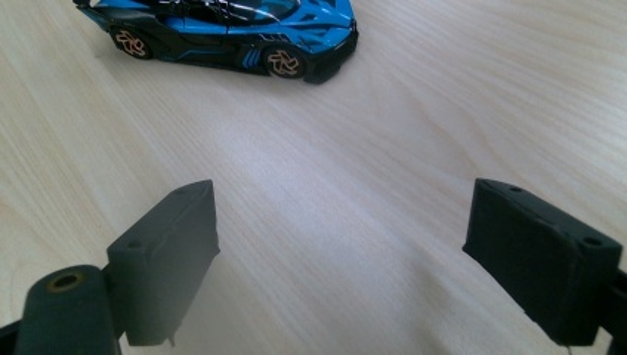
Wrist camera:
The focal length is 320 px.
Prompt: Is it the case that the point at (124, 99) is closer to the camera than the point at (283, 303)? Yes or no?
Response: No

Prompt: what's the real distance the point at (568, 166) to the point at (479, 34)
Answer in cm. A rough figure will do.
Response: 9

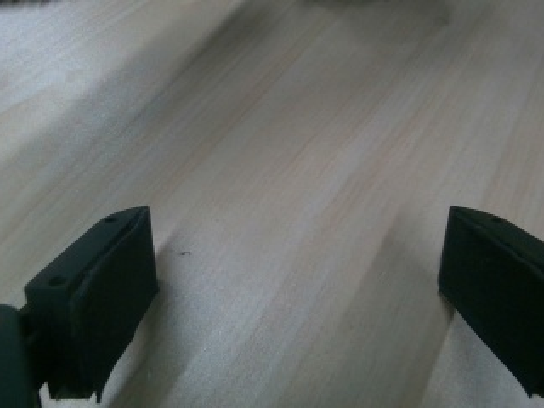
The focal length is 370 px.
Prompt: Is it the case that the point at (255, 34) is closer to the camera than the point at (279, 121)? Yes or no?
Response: No

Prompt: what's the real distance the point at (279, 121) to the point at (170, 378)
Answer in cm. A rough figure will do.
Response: 9

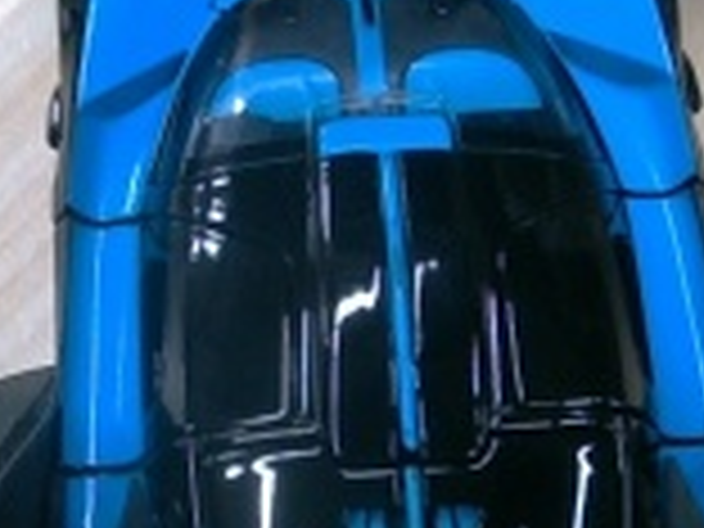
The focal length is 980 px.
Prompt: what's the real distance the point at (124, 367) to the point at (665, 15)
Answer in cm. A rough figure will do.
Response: 6

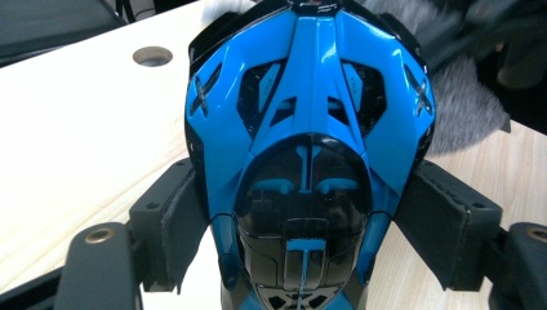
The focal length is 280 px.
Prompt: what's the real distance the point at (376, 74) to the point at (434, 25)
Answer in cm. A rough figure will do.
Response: 7

